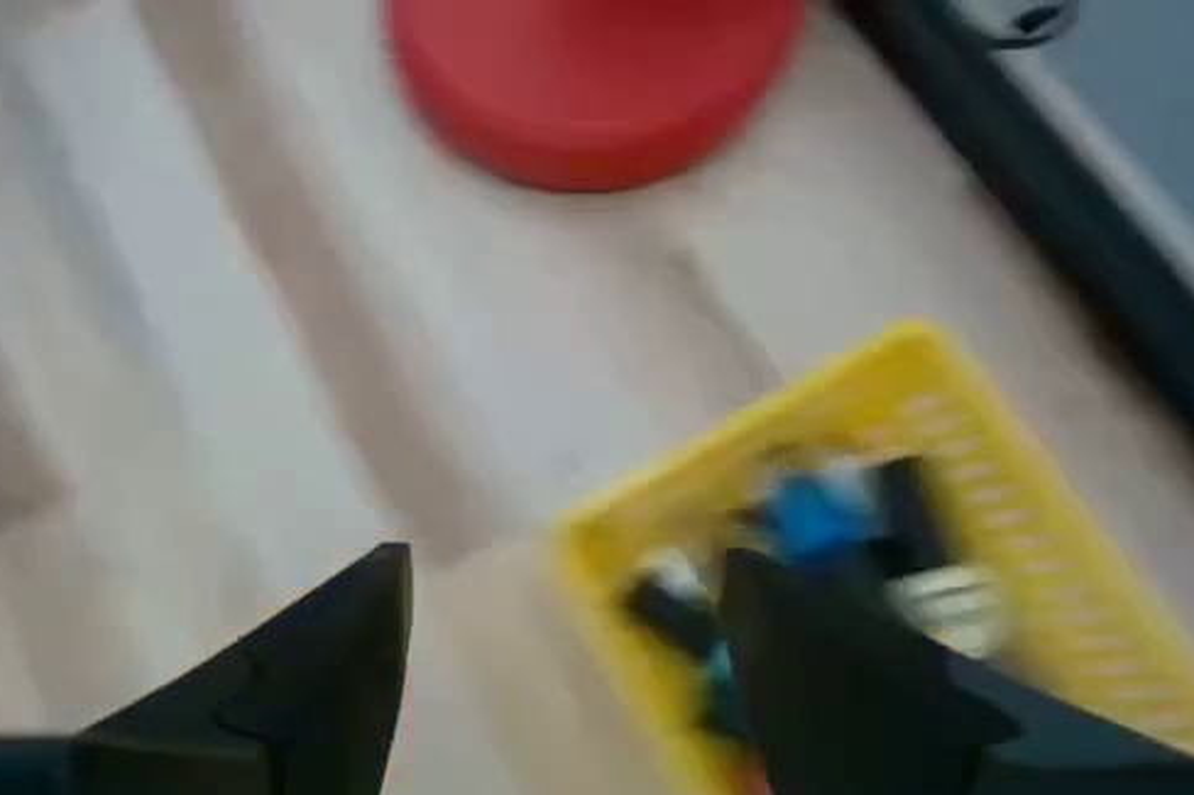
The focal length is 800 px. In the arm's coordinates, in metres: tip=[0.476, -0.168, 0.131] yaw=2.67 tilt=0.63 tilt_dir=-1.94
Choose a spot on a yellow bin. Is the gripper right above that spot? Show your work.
Yellow bin: at (935, 419)
Where the gripper would land: (566, 630)
Gap right in the image: about 0.099 m
Gap up in the image: about 0.053 m
Image right, in the arm's axes = (cos(yaw), sin(yaw)) = (cos(2.67), sin(2.67)) = (-0.891, 0.454)
Image up, in the arm's axes = (-sin(yaw), cos(yaw)) = (-0.454, -0.891)
Move = gap right * image right + gap up * image up = 0.099 * (-0.891, 0.454) + 0.053 * (-0.454, -0.891) = (-0.112, -0.002) m
New position = tip + move = (0.476, -0.168) + (-0.112, -0.002) = (0.364, -0.170) m
Distance to move = sqrt((-0.112)^2 + (-0.002)^2) = 0.112 m
Lined up (within 0.02 m)? 0.112 >= 0.02, so no
